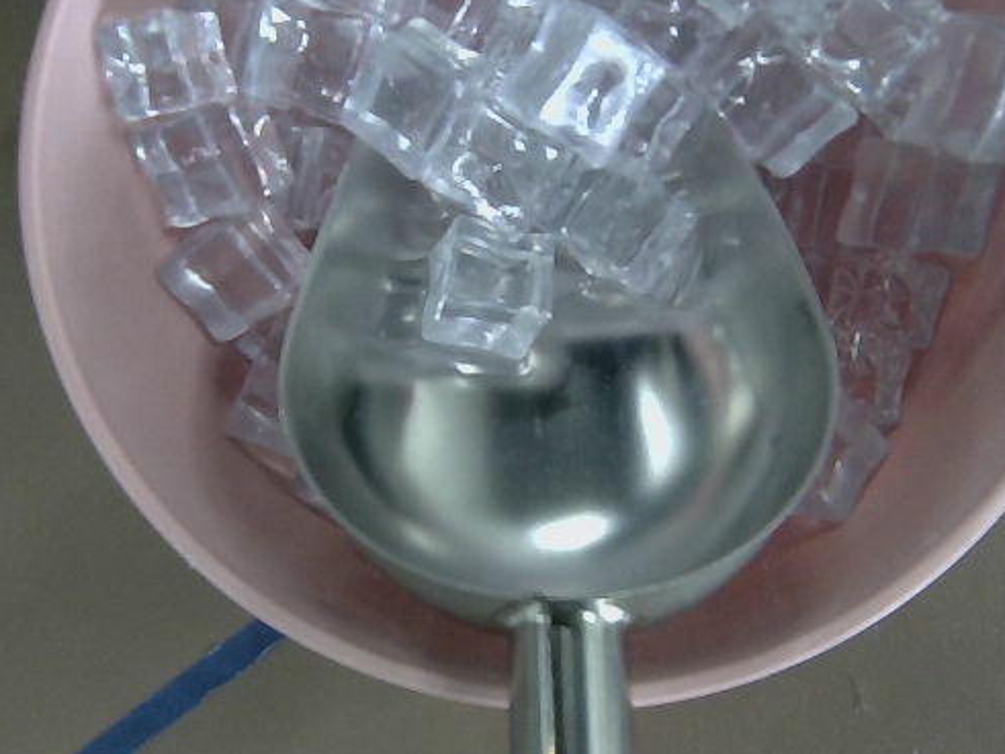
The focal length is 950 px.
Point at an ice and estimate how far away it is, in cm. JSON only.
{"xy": [162, 58], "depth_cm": 20.4}
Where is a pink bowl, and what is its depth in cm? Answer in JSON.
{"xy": [993, 392], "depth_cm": 18.2}
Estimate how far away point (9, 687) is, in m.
0.28
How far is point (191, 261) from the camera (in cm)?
21.4
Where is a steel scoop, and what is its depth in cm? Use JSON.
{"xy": [565, 498], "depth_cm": 15.9}
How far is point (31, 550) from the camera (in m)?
0.28
